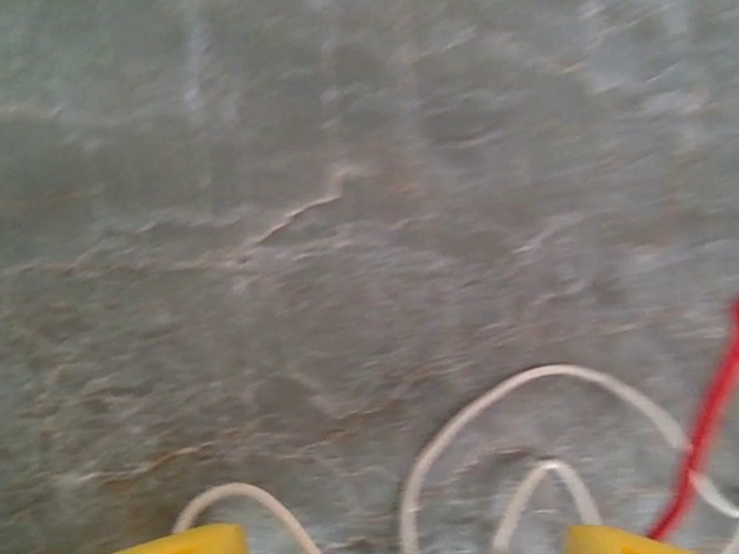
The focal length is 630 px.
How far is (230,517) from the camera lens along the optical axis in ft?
0.331

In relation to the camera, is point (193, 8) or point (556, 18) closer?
point (193, 8)

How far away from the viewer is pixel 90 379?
3.59 inches

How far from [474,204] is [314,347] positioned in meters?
0.040

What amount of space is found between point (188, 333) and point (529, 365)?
0.067 metres

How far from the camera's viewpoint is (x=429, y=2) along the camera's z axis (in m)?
0.111

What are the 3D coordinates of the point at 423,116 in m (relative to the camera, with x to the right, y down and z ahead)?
(0.009, -0.028, 0.112)

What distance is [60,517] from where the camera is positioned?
0.090 meters

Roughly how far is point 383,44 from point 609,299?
70mm

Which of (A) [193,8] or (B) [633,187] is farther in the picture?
(B) [633,187]

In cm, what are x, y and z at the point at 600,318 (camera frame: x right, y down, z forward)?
(4.9, 0.9, 13.2)

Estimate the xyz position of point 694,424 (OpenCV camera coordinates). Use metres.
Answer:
(0.080, 0.036, 0.148)

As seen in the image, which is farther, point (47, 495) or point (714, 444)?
point (714, 444)

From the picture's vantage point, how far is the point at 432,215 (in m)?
0.114

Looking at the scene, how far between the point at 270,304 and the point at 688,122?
0.103 meters

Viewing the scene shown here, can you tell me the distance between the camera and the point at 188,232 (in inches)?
3.78

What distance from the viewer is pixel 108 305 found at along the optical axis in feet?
0.301

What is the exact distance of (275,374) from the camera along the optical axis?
0.338 feet

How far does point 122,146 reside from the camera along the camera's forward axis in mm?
92

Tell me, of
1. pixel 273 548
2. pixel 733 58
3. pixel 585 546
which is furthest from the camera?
pixel 733 58

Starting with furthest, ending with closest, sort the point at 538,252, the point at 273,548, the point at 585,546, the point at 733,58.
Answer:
the point at 733,58
the point at 538,252
the point at 273,548
the point at 585,546

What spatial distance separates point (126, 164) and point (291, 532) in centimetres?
6.4

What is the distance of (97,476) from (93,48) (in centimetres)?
6.0
